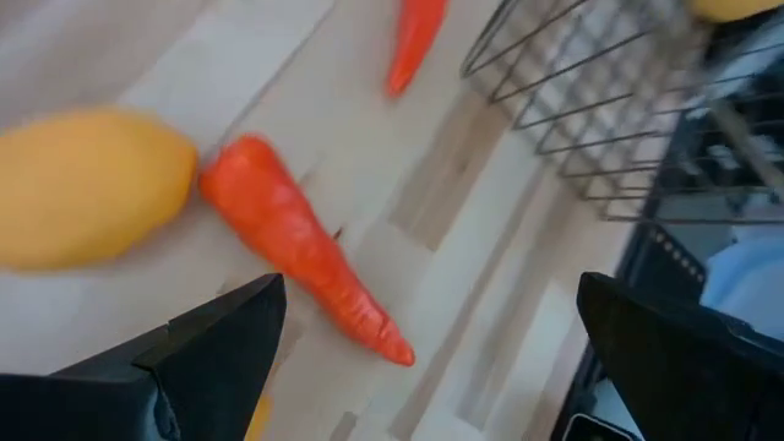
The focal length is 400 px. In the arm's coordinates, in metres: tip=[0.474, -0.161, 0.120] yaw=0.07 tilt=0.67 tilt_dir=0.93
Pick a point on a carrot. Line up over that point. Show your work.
Carrot: pixel (300, 250)
Spot straight below the gripper: (333, 289)
Offset right in the image ≈ -0.017 m
Offset up in the image ≈ 0.017 m
Image right, in the arm's axes = (cos(yaw), sin(yaw)) = (cos(0.07), sin(0.07)) = (0.998, 0.070)
Image up, in the arm's axes = (-sin(yaw), cos(yaw)) = (-0.070, 0.998)
Move = offset right * image right + offset up * image up = -0.017 * (0.998, 0.070) + 0.017 * (-0.070, 0.998) = (-0.018, 0.016) m
Goal = tip + move = (0.474, -0.161) + (-0.018, 0.016) = (0.456, -0.145) m
Length of the move = sqrt((-0.018)^2 + 0.016^2) = 0.024 m
Lined up before the move (within 0.02 m)? 0.024 >= 0.02, so no
